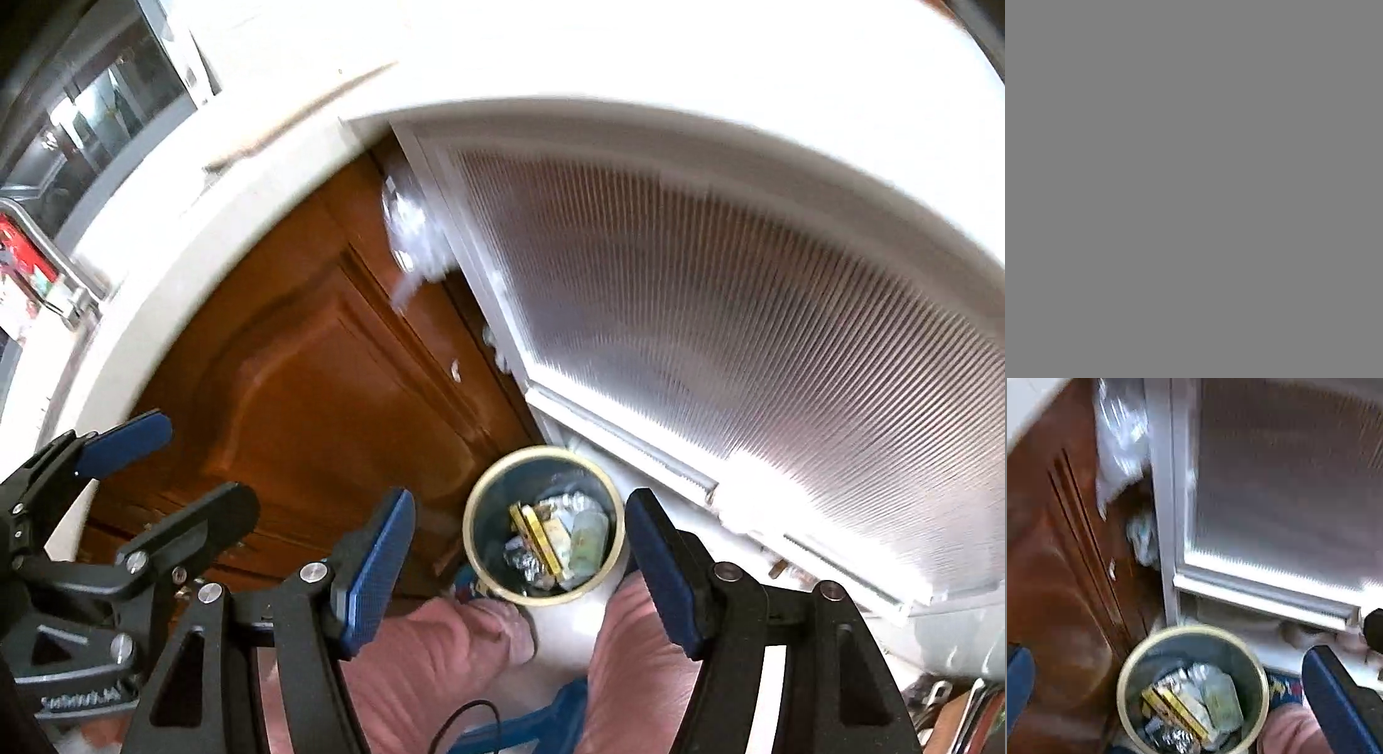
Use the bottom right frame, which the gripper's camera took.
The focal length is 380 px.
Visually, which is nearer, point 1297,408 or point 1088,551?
point 1297,408

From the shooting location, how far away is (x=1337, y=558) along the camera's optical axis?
393 millimetres

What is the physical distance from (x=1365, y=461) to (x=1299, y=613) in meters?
0.251

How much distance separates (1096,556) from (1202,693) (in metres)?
0.431

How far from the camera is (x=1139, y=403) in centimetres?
27.0

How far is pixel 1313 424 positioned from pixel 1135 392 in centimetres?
13.6

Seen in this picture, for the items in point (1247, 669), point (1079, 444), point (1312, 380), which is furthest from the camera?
point (1247, 669)

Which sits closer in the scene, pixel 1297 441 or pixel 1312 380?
pixel 1312 380

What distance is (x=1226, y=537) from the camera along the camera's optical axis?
1.380 ft

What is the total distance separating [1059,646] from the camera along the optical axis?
352 millimetres

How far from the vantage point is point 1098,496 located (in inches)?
12.98

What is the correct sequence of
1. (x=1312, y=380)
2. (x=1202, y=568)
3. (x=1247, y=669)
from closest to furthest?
1. (x=1312, y=380)
2. (x=1202, y=568)
3. (x=1247, y=669)

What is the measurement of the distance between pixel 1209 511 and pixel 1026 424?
0.794 ft

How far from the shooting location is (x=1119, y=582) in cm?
47.8

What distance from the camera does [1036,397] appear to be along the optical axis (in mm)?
171

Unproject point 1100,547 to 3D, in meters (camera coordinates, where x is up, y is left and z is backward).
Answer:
(0.018, 0.096, -0.384)

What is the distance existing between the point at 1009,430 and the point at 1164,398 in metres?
0.140

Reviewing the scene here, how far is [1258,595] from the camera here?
18.94 inches

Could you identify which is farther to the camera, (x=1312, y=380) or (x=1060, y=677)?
(x=1060, y=677)

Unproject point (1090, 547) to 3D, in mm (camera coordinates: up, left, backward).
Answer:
(18, 101, -358)

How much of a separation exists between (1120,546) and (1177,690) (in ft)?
1.235

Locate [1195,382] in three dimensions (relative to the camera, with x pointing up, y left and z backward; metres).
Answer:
(0.131, -0.002, -0.251)

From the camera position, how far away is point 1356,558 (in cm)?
38.5
